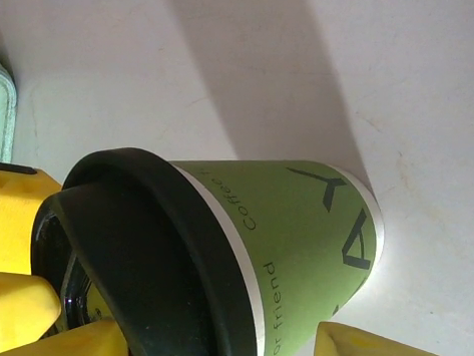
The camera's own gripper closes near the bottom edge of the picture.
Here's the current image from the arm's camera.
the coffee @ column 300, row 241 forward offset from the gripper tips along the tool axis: 27 mm.
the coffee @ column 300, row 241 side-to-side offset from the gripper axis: 22 mm to the right.
